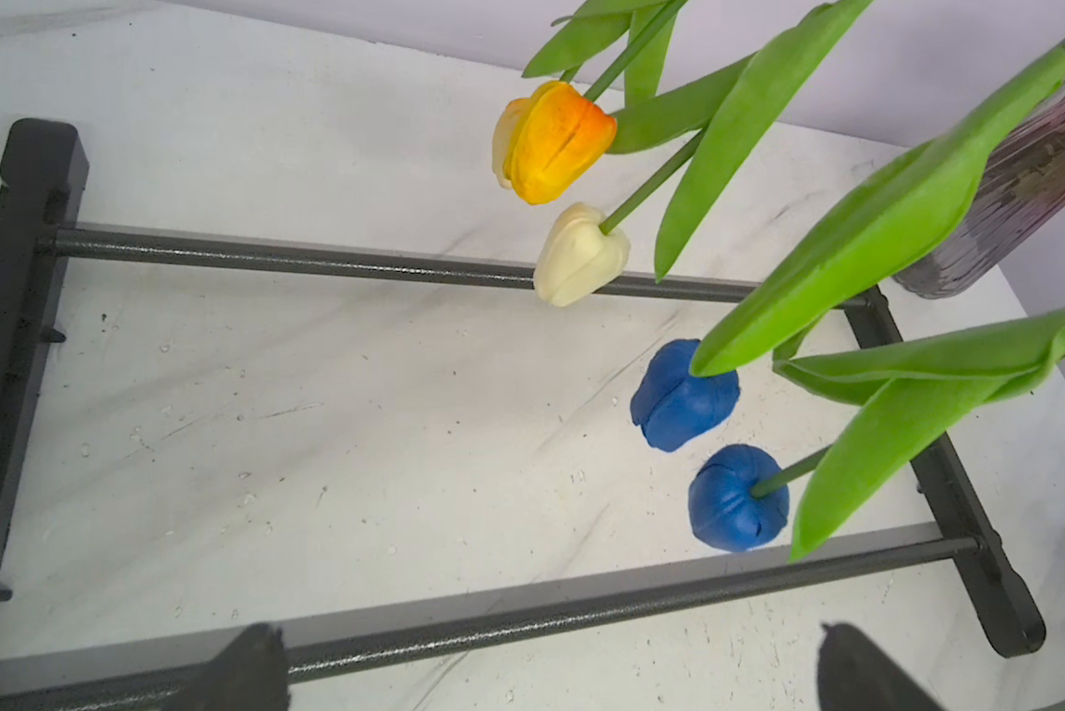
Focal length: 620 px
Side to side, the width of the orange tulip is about 3.8 centimetres.
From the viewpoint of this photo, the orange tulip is 21.7 centimetres away.
